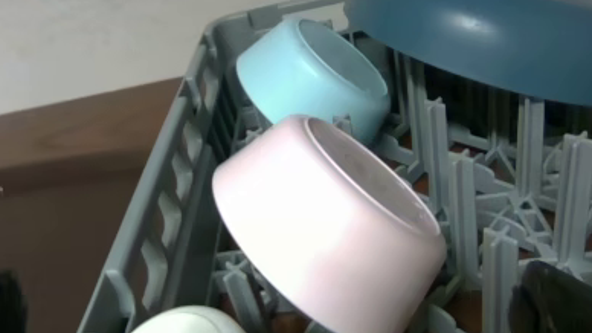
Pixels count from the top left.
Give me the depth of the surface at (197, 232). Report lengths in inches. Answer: Roughly 12.3 in.
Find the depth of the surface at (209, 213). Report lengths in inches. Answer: Looks like 13.5 in.
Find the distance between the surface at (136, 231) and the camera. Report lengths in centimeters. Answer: Its depth is about 23.7 cm.
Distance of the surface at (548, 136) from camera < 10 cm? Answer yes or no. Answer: No
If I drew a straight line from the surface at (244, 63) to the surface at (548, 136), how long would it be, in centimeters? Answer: Estimated: 21.7 cm.
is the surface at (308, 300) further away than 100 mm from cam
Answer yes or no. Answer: Yes
